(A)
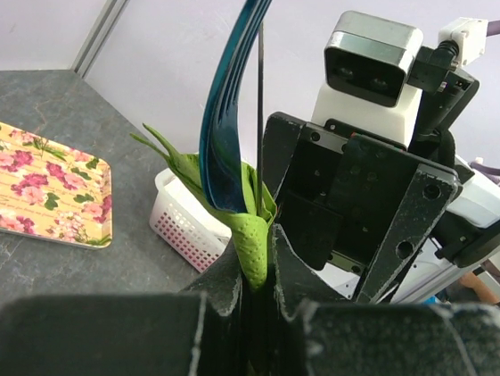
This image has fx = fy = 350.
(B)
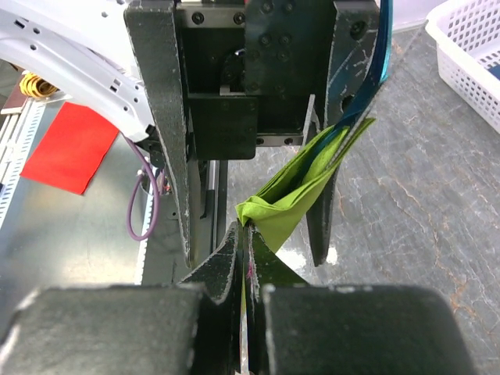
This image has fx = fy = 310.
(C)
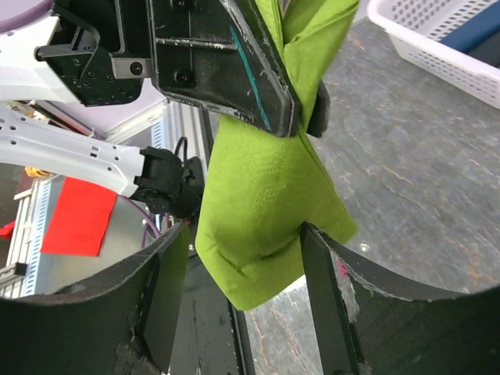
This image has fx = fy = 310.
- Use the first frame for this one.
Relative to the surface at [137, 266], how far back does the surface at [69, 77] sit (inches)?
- 10.2 inches
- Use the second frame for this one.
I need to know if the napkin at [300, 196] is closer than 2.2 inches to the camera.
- no
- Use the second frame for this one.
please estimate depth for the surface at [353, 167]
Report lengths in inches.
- 18.8 inches
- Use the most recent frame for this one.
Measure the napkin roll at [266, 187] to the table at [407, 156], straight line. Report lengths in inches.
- 15.3 inches
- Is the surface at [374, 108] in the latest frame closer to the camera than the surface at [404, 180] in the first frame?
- no
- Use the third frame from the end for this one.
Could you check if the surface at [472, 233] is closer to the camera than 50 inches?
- yes
